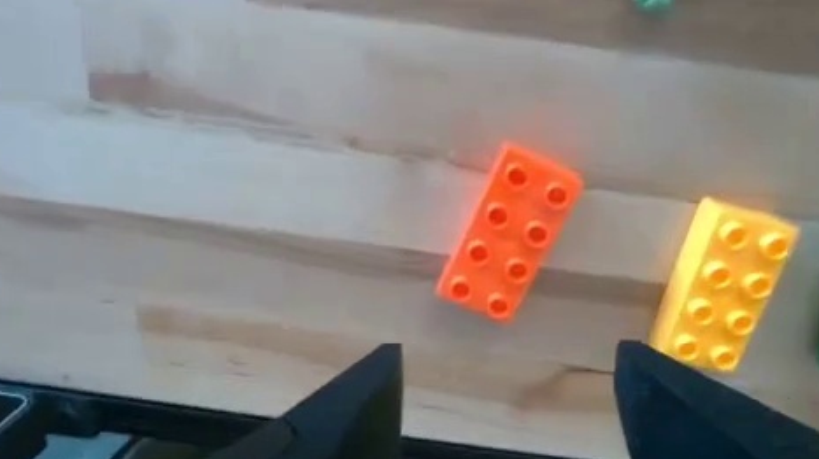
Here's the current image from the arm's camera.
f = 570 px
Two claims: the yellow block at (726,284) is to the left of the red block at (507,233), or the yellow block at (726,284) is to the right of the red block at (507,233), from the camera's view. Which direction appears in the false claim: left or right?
left
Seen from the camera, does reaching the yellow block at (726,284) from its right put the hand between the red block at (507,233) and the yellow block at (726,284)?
no
